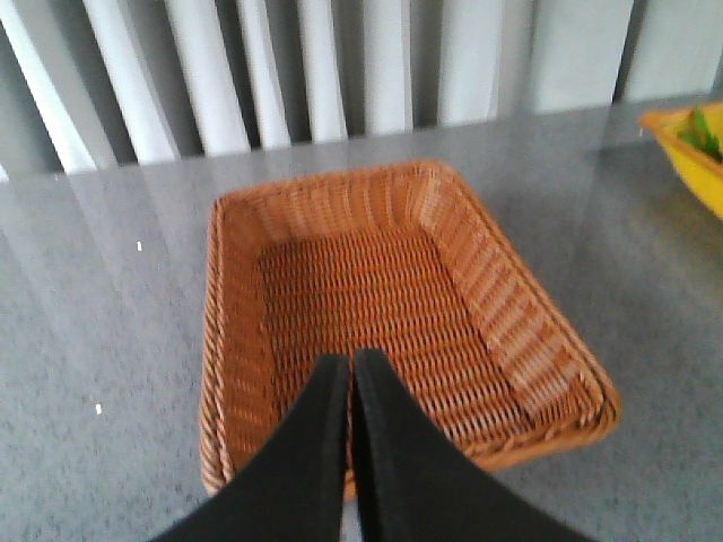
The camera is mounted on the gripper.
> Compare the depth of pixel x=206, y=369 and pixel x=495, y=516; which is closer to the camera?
pixel x=495, y=516
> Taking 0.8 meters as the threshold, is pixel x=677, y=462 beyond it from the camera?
no
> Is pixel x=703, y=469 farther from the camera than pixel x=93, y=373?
no
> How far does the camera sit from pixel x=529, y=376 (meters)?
0.385 meters
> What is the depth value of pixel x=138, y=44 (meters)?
0.643 meters
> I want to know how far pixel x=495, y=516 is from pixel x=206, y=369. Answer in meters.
0.320 meters
